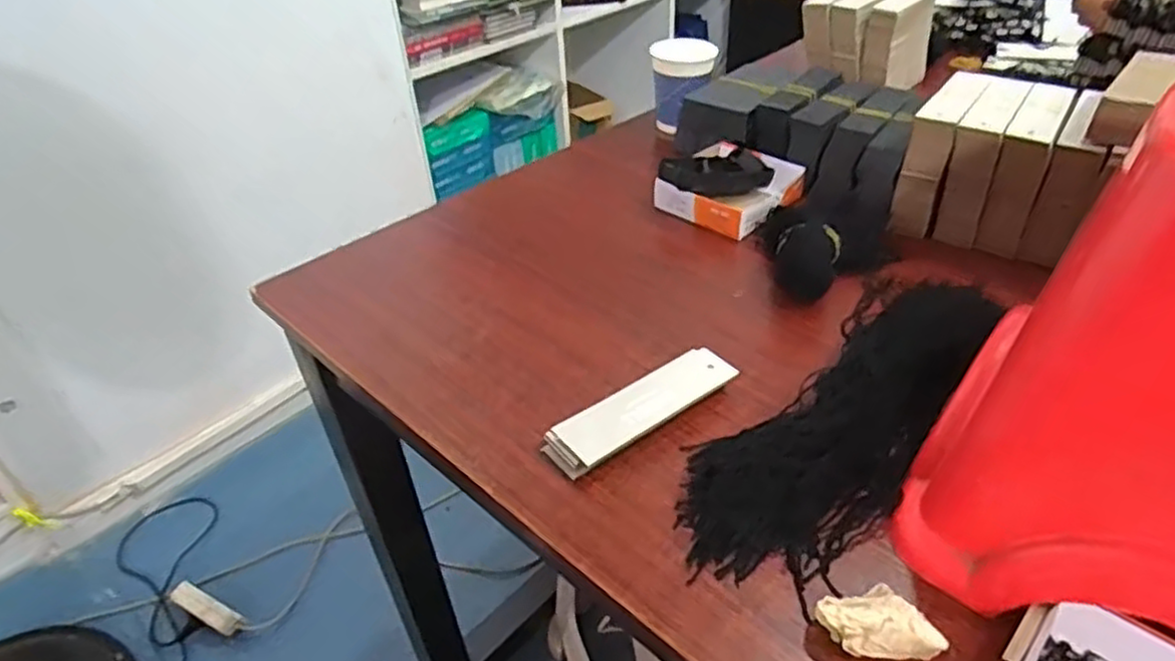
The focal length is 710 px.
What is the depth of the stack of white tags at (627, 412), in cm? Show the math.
Opposite edges: (552, 460), (718, 355)
True size ≈ 12.6 cm
Size in pixels = sqrt((718 - 552)^2 + (460 - 355)^2) = 196 px
Depth = focal length * true size / size in pixels = 710 * 12.6 / 196 = 45.6 cm
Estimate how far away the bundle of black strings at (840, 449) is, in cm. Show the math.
Opposite edges: (928, 280), (734, 582)
True size ≈ 22.9 cm
Size in pixels = sqrt((928 - 734)^2 + (582 - 280)^2) = 359 px
Depth = focal length * true size / size in pixels = 710 * 22.9 / 359 = 45.3 cm
